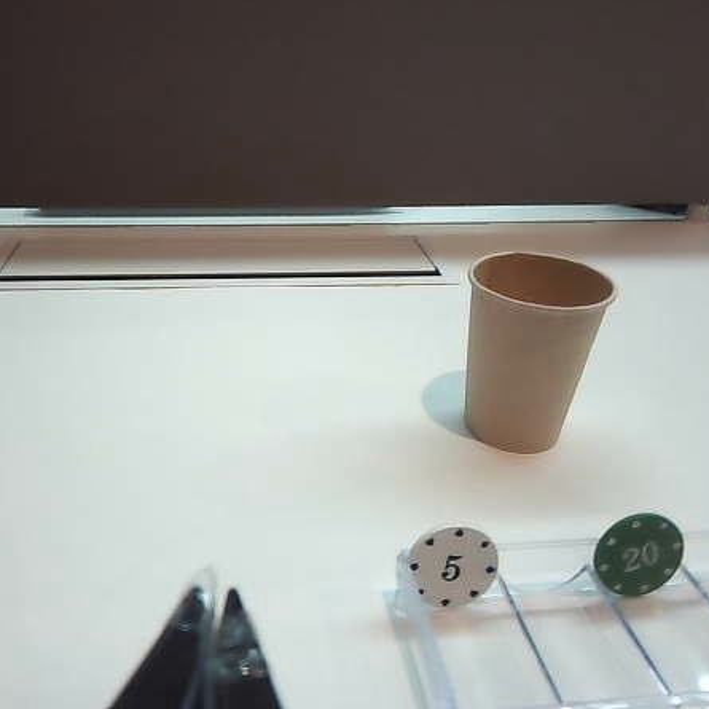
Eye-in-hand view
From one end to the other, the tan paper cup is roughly 11.1 centimetres.
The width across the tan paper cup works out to 6.1 centimetres.
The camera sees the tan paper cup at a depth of 36.2 centimetres.
